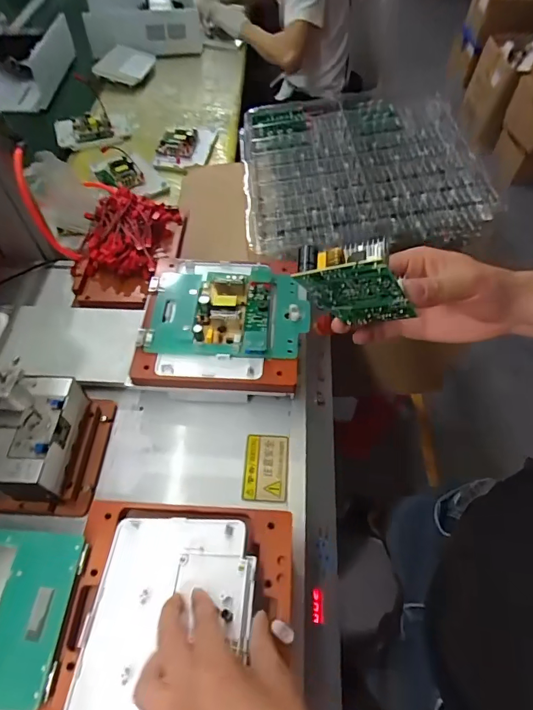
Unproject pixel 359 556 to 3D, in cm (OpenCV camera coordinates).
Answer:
(27.0, 58.9, 126.3)

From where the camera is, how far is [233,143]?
1.170m

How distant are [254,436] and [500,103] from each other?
236.7 centimetres

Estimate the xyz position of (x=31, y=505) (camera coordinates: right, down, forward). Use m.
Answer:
(-0.258, 0.165, 0.471)

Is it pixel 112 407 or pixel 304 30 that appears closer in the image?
pixel 112 407

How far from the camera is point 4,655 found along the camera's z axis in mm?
348

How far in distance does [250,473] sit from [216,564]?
0.465 feet

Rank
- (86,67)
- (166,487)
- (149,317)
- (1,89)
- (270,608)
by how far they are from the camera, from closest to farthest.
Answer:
(270,608), (166,487), (149,317), (1,89), (86,67)

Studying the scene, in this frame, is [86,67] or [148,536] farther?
[86,67]

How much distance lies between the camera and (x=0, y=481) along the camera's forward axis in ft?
1.396

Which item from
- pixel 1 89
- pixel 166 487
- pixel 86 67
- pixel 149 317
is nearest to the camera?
pixel 166 487

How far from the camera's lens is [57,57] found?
1194 mm

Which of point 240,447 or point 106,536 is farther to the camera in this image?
point 240,447

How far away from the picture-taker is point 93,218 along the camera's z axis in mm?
717

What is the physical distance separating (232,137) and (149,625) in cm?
116.2

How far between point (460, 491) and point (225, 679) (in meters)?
0.411

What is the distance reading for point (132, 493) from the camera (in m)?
0.500

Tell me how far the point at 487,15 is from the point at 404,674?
2.819 metres

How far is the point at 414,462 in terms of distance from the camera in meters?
1.387

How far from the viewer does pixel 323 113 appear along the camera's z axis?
0.827 metres

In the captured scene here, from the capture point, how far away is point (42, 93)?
1.219 m

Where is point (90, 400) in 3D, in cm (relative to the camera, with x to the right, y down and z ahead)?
(-21.8, 5.6, 53.5)

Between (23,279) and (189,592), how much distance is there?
538 mm
